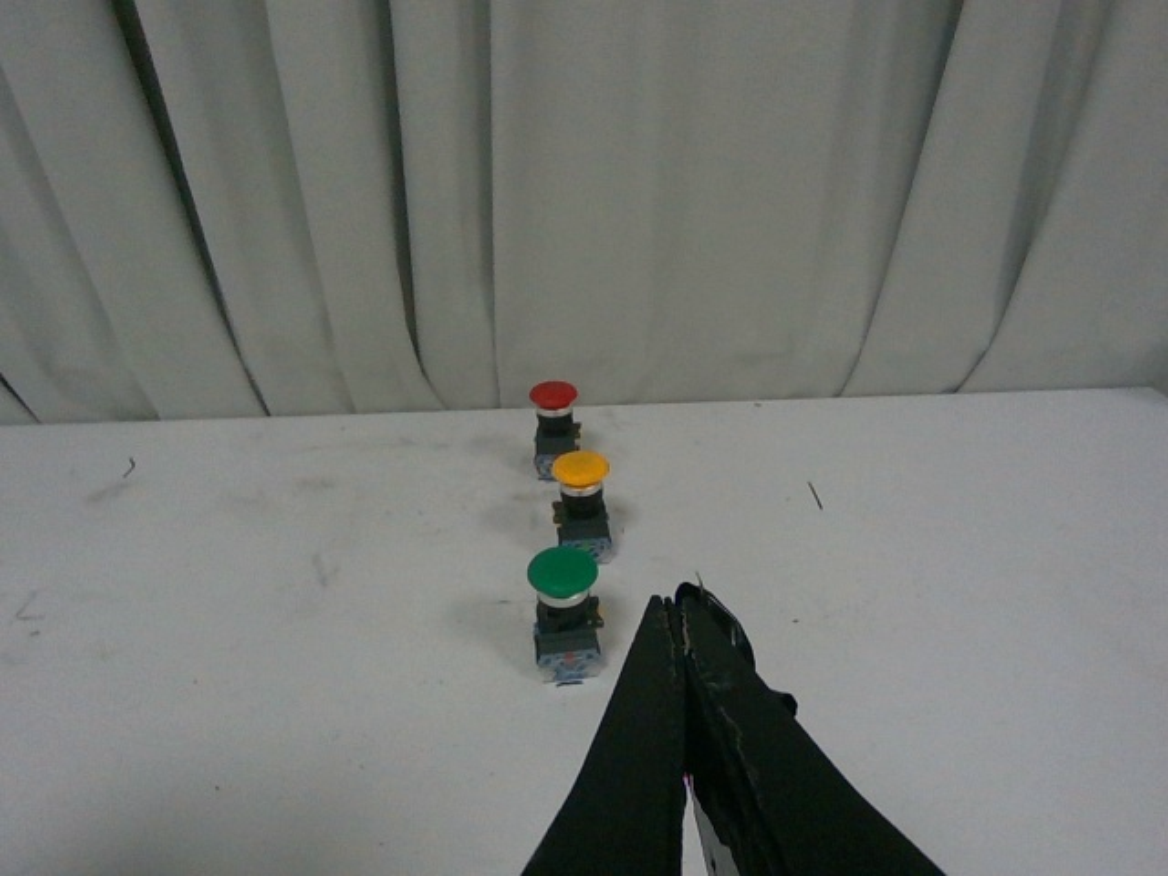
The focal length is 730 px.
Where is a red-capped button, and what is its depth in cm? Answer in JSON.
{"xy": [553, 393], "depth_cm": 57.4}
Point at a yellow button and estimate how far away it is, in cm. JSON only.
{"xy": [577, 469], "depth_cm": 48.2}
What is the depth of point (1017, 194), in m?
0.596
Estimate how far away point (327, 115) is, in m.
0.541
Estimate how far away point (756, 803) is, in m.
0.065
